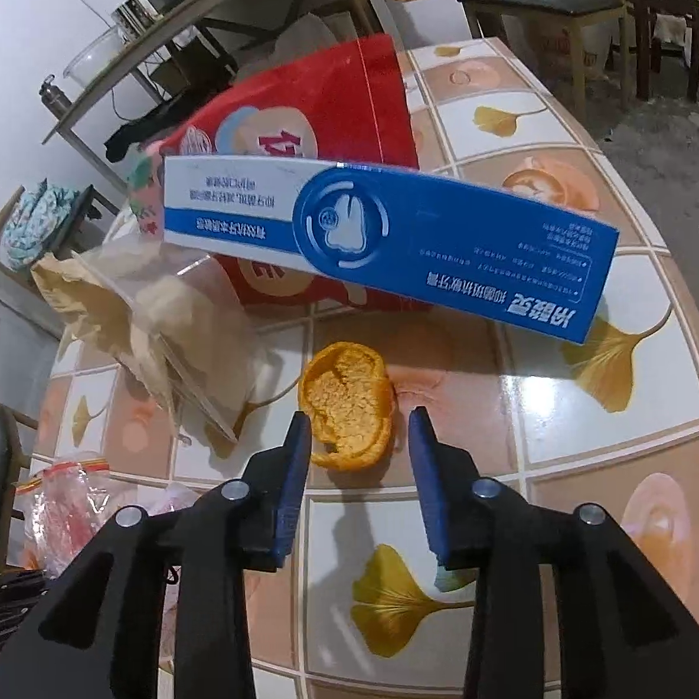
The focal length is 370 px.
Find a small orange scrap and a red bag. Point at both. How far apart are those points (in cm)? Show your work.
Small orange scrap: at (346, 392), depth ≈ 15.6 cm
Red bag: at (339, 101), depth ≈ 14.5 cm
Difference in the image plane ≈ 13.3 cm
Depth difference = 15.6 − 14.5 = 1.1 cm
Distance = √(difference in the image plane² + depth difference²) = √(13.3² + 1.1²) = 13.3 cm
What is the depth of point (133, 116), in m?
1.254
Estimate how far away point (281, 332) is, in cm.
21.3
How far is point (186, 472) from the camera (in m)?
0.194
